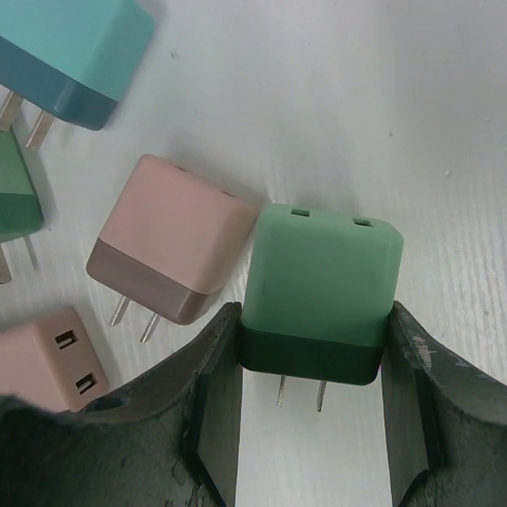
Across the image, toward the pink plug at <179, 224>, which way does the green plug at <325, 252> need to go? Left or right?
1. left 2. right
Answer: 1
Is the green plug at <325, 252> broader than 1.6 centimetres?
1. Yes 2. No
Answer: 1
